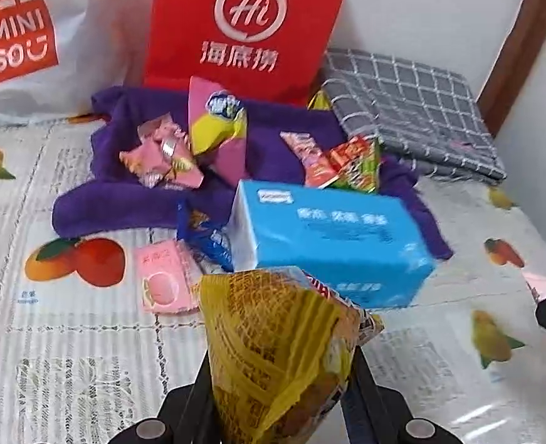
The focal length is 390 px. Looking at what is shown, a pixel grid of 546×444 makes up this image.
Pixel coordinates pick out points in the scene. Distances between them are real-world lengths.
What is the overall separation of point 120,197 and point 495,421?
14.20 inches

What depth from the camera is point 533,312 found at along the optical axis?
1.223 feet

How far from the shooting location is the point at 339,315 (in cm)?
7.8

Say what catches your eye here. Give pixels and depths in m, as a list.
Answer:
- purple cloth [140,199]: 0.299 m
- tissue pack [328,243]: 0.274 m

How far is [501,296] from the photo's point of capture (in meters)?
0.38

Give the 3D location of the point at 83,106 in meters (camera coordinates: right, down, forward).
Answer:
(-0.231, -0.145, 0.418)

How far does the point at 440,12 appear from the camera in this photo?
0.57 meters

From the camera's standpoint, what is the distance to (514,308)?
370mm

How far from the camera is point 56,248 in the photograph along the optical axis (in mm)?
276

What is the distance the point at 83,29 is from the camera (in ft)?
1.13

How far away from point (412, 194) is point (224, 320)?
0.38m

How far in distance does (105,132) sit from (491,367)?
434 mm

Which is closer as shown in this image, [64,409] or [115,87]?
[64,409]

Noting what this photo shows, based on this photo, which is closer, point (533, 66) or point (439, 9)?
point (439, 9)

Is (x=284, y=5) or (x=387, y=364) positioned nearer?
(x=387, y=364)

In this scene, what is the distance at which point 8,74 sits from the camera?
335 mm

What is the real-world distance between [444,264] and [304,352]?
14.37 inches

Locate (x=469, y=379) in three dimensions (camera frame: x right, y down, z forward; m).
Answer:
(0.169, 0.132, 0.280)
